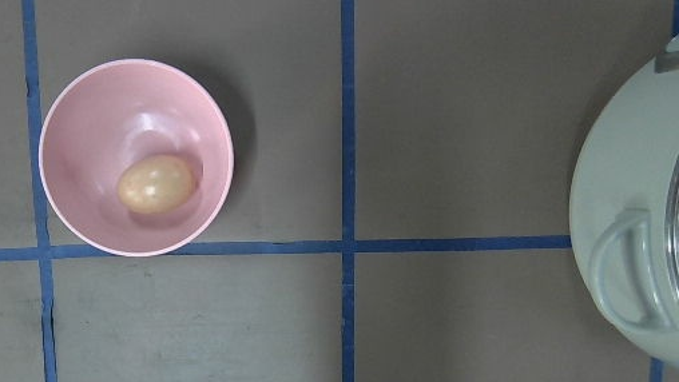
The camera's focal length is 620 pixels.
width of the egg = 57mm
depth of the egg = 450mm
